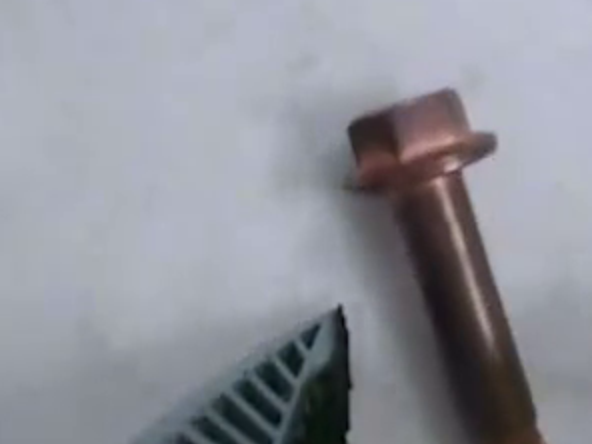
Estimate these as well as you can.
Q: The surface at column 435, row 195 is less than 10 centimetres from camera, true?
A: no
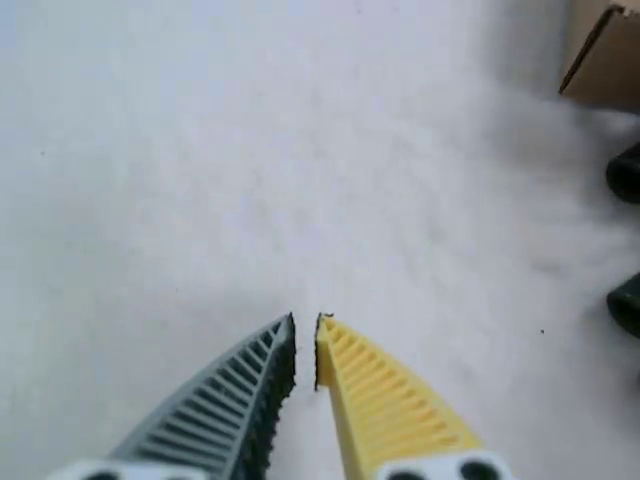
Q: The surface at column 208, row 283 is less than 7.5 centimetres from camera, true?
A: no
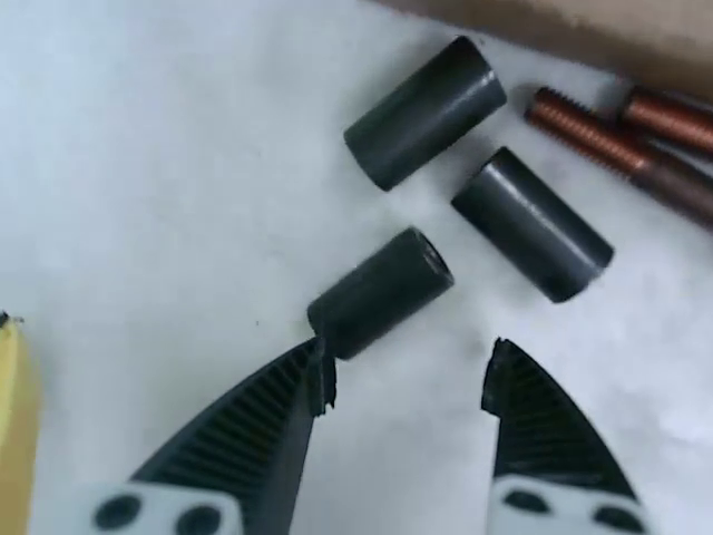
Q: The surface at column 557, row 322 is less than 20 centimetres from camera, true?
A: yes
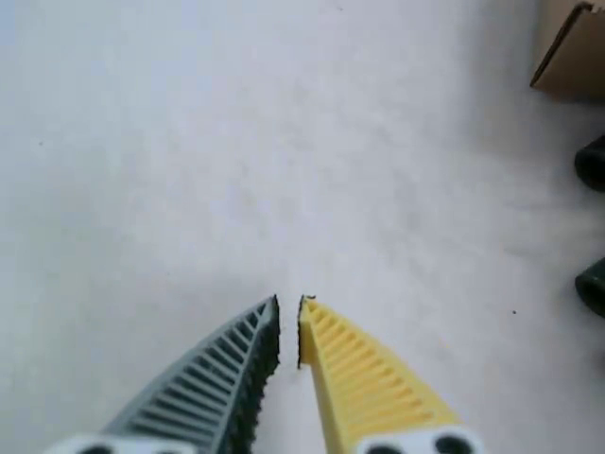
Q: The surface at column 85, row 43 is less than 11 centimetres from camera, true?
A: no
